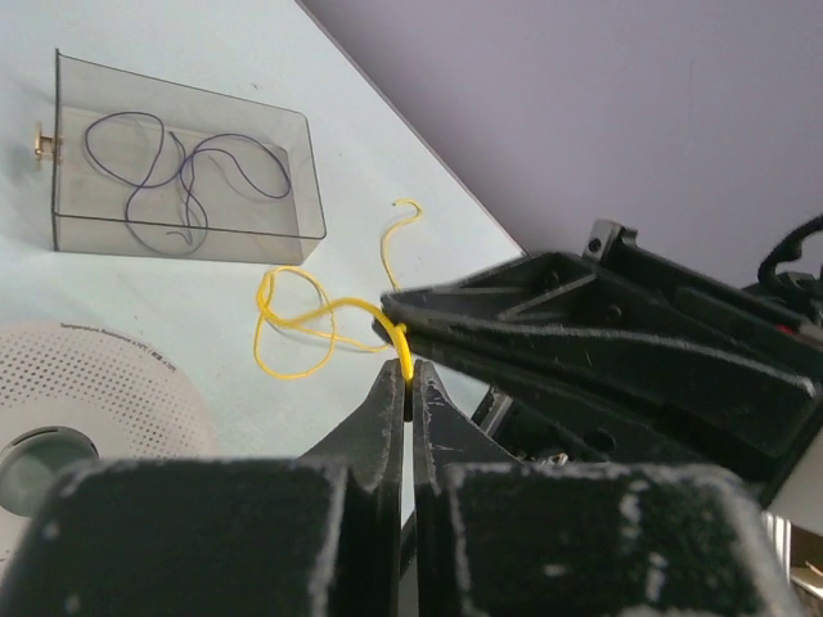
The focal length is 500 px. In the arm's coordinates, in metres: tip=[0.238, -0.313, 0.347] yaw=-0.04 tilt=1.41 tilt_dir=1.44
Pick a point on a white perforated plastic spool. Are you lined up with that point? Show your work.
White perforated plastic spool: at (95, 382)
Where the gripper would land if lowered straight down: (195, 507)
Offset right in the image ≈ -0.091 m
Offset up in the image ≈ 0.066 m
Image right, in the arm's axes = (cos(yaw), sin(yaw)) = (cos(-0.04), sin(-0.04)) = (0.999, -0.040)
Image up, in the arm's axes = (-sin(yaw), cos(yaw)) = (0.040, 0.999)
Move = offset right · image right + offset up · image up = -0.091 · (0.999, -0.040) + 0.066 · (0.040, 0.999) = (-0.088, 0.070) m
Target = tip + move = (0.238, -0.313) + (-0.088, 0.070) = (0.150, -0.243) m
Length of the move = √((-0.088)² + 0.070²) = 0.112 m
Lined up (within 0.02 m)? 0.112 ≥ 0.02, so no
